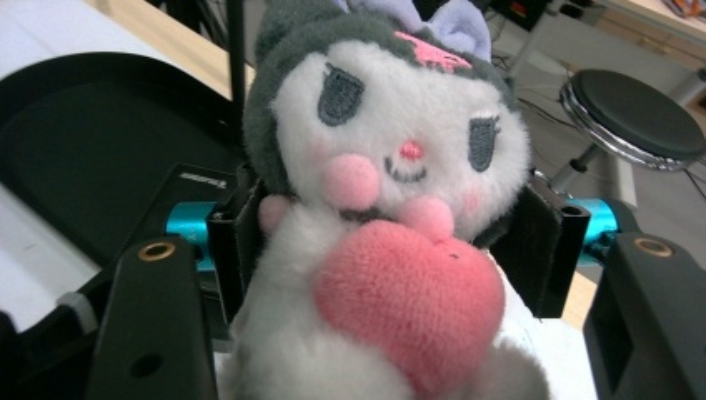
Query: Guess how far the spot at pixel (611, 264) is from the lens.
a: 0.114 meters b: 0.303 meters c: 0.186 meters d: 0.070 meters
Result: d
Query: Please tell me the depth of the spot at pixel (303, 347) as seen from the camera.
a: 0.061 meters b: 0.030 meters c: 0.254 meters d: 0.124 meters
Result: a
Query: Say which is more distant from the camera: the spot at pixel (693, 190) or the spot at pixel (320, 269).
a: the spot at pixel (320, 269) b: the spot at pixel (693, 190)
Result: b
Query: What depth would a depth sensor at the camera report for the spot at pixel (210, 132)?
a: 0.558 meters b: 0.312 meters
Result: b
Query: How far is the spot at pixel (320, 269) away from the spot at pixel (693, 190)?
a: 2.235 meters b: 6.217 meters c: 3.728 meters
Result: a
Query: How far is the spot at pixel (556, 225) from where the picture was taken?
a: 0.013 meters b: 0.043 meters c: 0.024 meters d: 0.079 meters
Result: d
